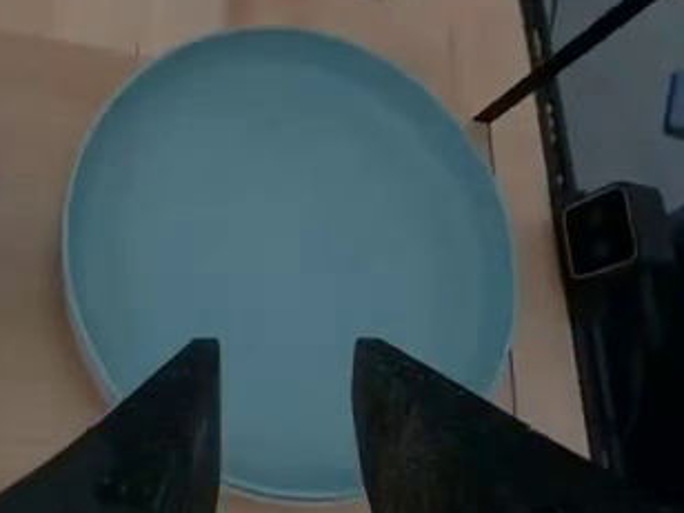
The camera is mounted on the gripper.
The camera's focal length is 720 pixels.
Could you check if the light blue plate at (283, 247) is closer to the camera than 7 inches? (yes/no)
no
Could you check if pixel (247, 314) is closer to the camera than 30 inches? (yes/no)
yes
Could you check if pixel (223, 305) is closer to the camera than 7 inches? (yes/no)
no
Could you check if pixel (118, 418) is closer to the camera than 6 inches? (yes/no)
yes
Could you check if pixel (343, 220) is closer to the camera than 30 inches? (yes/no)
yes
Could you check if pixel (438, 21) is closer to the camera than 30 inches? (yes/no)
yes
